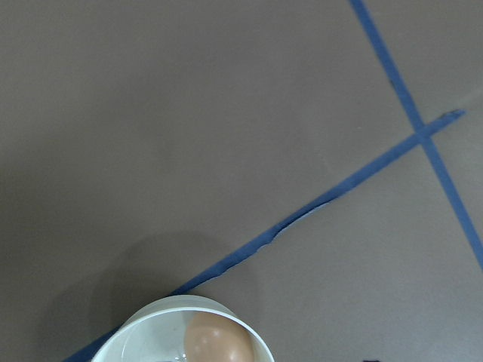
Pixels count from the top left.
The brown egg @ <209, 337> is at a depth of 24.1 cm.
